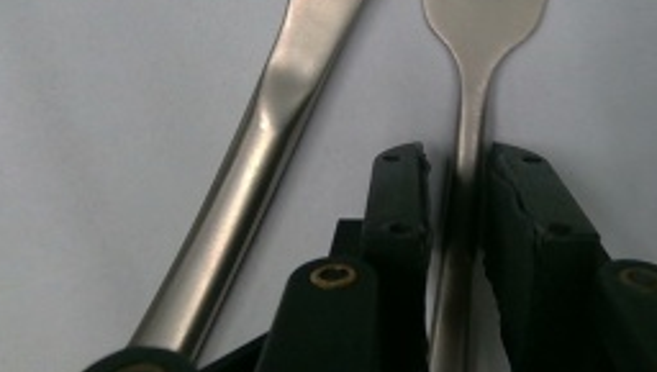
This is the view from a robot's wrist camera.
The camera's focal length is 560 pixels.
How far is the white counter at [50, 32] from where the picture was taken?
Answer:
Close to 4.6 in.
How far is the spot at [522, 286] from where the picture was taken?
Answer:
Close to 2.8 in.
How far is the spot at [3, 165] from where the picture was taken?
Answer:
Close to 4.9 in.
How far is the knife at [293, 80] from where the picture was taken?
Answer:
Close to 4.2 in.
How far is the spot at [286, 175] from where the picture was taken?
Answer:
Close to 4.4 in.
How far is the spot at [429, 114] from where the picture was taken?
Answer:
Close to 4.0 in.
